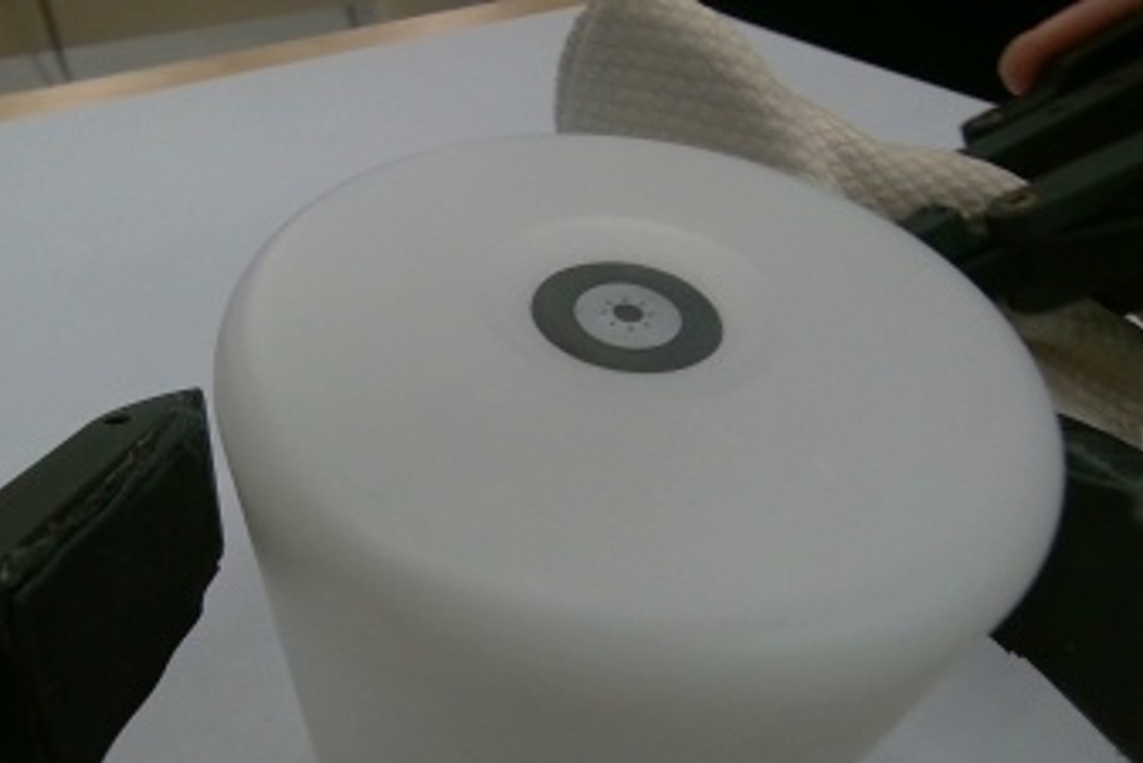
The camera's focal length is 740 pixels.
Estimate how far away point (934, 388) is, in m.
0.063
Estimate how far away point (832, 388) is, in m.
0.063
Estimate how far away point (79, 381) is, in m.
0.240
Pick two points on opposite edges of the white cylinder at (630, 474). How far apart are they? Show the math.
Actual size ≈ 6.7 cm
Opposite edges: (235, 474), (1063, 474)
Apparent size = 1063 - 235 = 828 px
